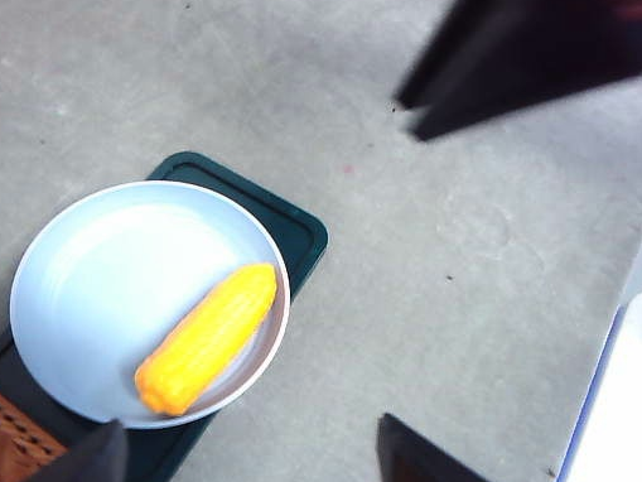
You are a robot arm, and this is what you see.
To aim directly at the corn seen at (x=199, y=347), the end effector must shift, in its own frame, down.
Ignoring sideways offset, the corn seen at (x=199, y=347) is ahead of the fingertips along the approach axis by 0.253 m.
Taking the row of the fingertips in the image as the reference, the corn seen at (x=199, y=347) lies above it.
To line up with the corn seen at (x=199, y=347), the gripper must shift left.
